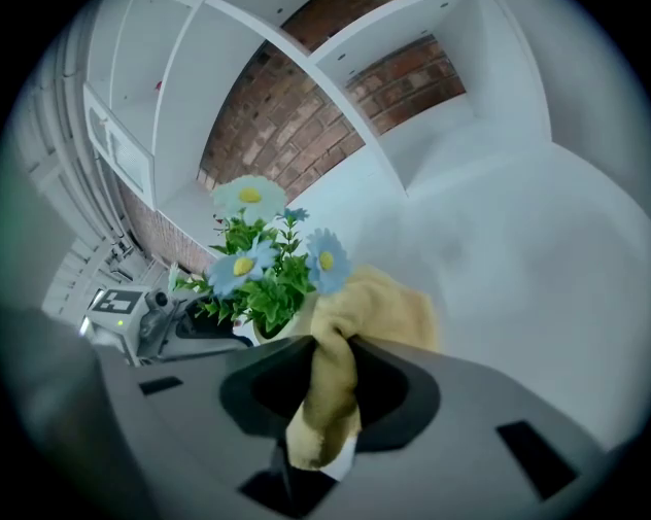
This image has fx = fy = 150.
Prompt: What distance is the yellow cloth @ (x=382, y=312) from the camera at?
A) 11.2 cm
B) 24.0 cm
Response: A) 11.2 cm

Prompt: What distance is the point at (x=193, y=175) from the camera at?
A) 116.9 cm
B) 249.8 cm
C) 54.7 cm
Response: C) 54.7 cm

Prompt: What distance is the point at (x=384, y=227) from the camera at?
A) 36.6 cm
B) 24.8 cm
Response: B) 24.8 cm

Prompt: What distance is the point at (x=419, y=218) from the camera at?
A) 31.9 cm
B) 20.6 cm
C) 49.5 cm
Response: B) 20.6 cm

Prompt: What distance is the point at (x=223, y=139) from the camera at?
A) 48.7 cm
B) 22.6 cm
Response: A) 48.7 cm

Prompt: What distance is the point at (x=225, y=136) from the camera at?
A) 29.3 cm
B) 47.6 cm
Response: B) 47.6 cm

